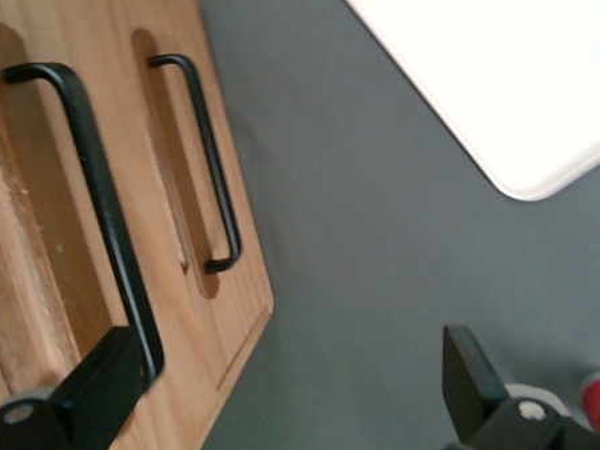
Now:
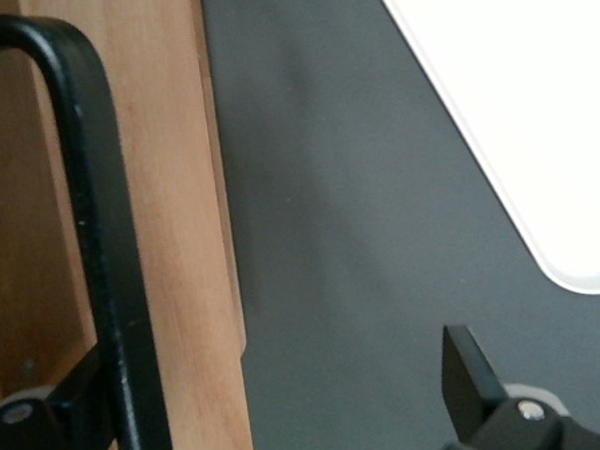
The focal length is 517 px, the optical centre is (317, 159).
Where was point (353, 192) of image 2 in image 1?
[346, 157]
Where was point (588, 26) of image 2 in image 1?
[499, 4]
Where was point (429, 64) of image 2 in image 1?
[391, 48]
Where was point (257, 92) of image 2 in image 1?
[258, 90]
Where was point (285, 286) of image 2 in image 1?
[300, 244]
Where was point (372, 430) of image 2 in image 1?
[387, 350]
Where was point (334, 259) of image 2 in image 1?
[338, 214]
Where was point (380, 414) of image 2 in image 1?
[392, 335]
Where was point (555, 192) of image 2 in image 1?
[496, 129]
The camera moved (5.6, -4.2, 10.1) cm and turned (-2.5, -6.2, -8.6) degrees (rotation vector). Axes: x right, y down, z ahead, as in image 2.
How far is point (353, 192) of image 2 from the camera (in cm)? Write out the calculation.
Match in image 1: (346, 157)
Lens distortion: small
Without the rotation = (346, 157) rotated by (2.5, 6.2, 8.6) degrees = (404, 143)
Shift in x = 404 - 353 = 51 px
Pixels from centre = 404 - 317 = 87 px
Depth = (focal length · move right - pixels from centre · move ahead) / shift = (517 · 5.6 - 87 · 10.1) / 51 = (2895.2 - 878.7) / 51 = 2016.5 / 51 = 39.5 cm
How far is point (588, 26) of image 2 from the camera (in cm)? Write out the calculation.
Match in image 1: (499, 4)
Lens distortion: small
Without the rotation = (499, 4) rotated by (2.5, 6.2, 8.6) degrees = (592, 6)
Shift in y = 6 - 26 = -20 px
Pixels from centre = 6 - 159 = -153 px
Depth = (focal length · move down - pixels from centre · move ahead) / shift = (517 · (-4.2) - (-153) · 10.1) / (-20) = (-2171.4 - (-1545.3)) / (-20) = -626.1 / (-20) = 31.3 cm
